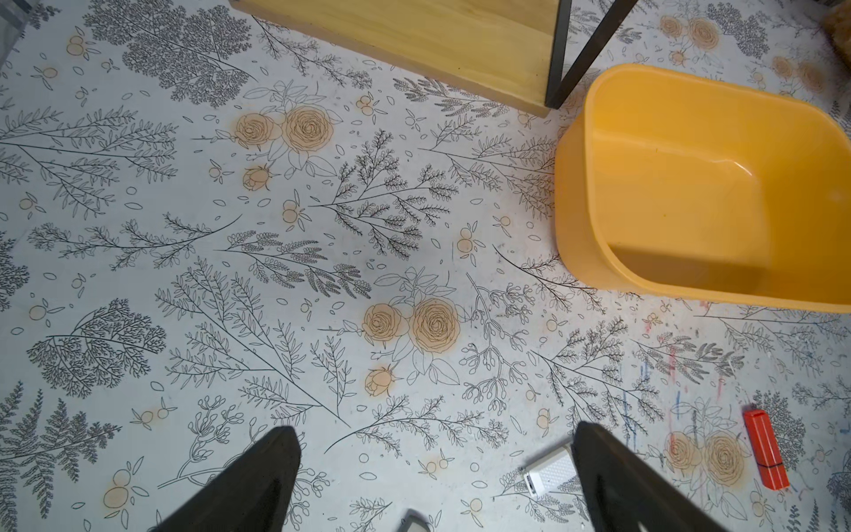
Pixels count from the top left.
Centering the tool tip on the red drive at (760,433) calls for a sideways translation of 11 inches right.
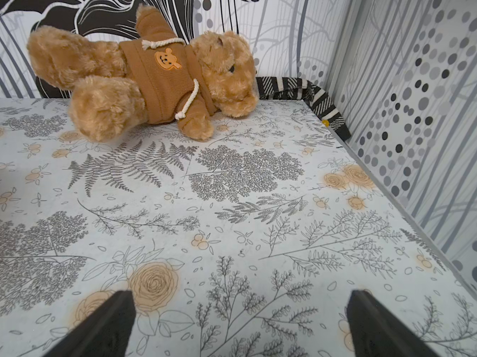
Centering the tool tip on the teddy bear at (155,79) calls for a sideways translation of 5 inches left.
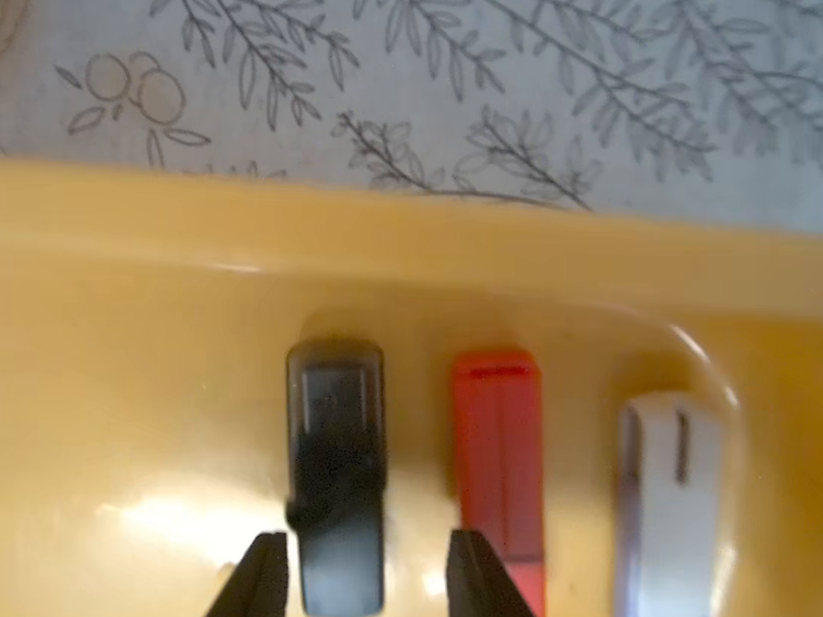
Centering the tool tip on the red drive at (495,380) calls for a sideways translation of 1 inch right.
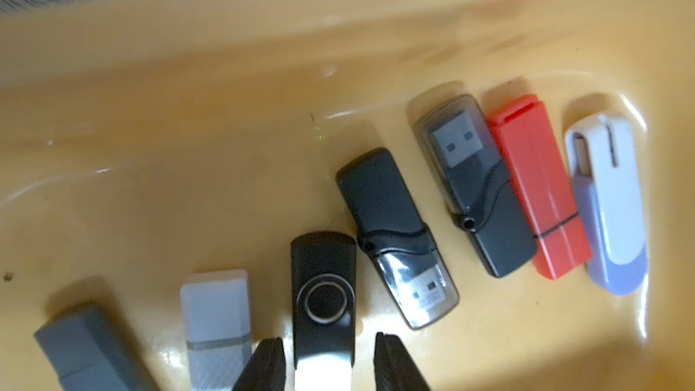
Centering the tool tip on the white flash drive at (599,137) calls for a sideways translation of 3 inches right.
